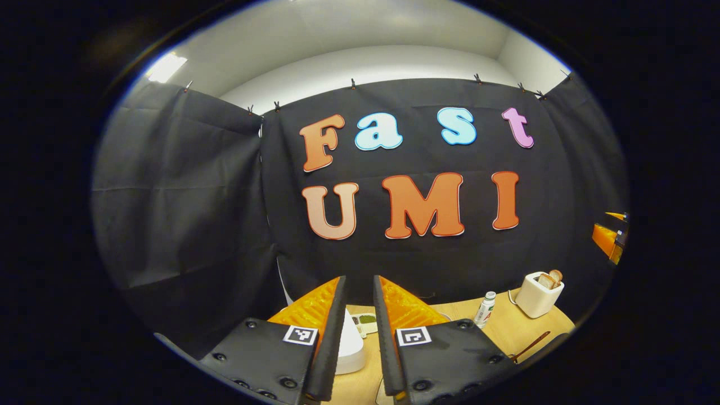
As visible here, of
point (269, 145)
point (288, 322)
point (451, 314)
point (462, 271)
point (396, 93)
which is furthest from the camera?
point (269, 145)

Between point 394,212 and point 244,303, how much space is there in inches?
37.27

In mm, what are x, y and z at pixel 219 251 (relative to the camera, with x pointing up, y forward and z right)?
(-249, 619, -659)

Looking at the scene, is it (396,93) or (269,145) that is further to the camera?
(269,145)

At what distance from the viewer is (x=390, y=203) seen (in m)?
0.782

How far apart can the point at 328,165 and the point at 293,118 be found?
47.0 cm

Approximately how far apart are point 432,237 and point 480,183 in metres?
0.340

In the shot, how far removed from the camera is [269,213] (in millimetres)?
1001

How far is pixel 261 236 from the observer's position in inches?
36.33

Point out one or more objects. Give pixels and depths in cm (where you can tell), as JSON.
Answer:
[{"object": "white holder", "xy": [539, 294]}, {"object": "white rice cooker", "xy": [351, 348]}, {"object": "brown stick", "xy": [532, 345]}, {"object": "small white bottle", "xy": [485, 308], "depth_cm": 38.5}]

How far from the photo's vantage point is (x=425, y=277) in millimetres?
729

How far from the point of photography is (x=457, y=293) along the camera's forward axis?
2.172 ft

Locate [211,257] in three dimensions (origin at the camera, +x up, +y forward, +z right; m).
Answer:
(-0.274, 0.563, -0.669)

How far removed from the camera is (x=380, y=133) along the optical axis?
0.789m

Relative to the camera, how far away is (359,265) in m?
0.852

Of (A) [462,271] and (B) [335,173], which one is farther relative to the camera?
(B) [335,173]

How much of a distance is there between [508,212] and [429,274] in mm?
480

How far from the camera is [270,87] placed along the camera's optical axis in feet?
3.235
